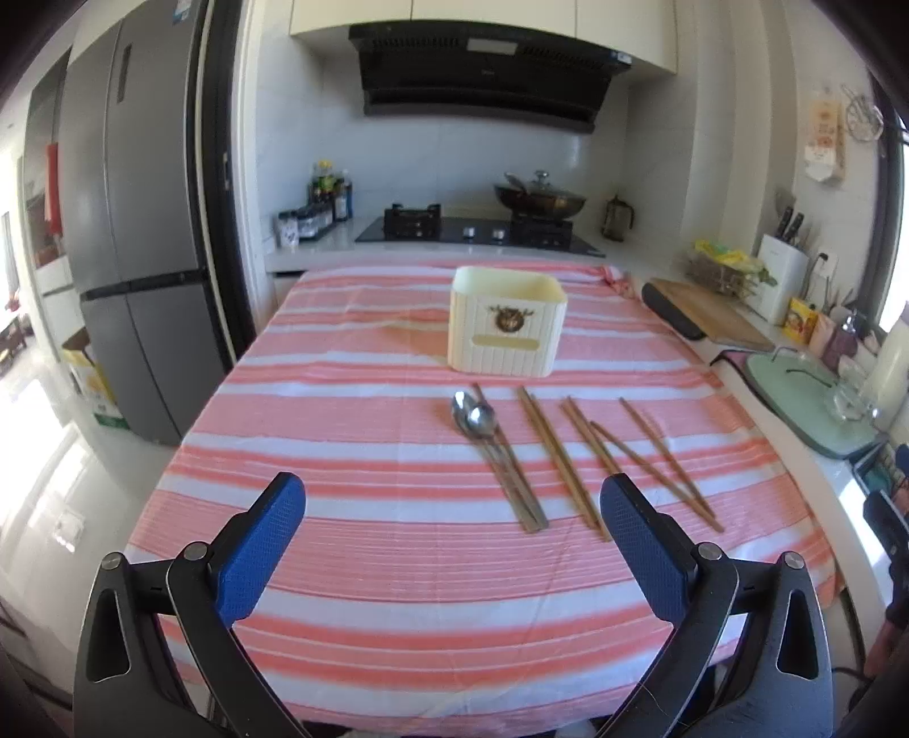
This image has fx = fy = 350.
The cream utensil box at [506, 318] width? I'd estimate 15.7 centimeters.
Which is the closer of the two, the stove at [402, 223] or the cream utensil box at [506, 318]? The closer one is the cream utensil box.
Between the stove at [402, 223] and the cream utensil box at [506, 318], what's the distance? Estimated: 73.8 centimeters.
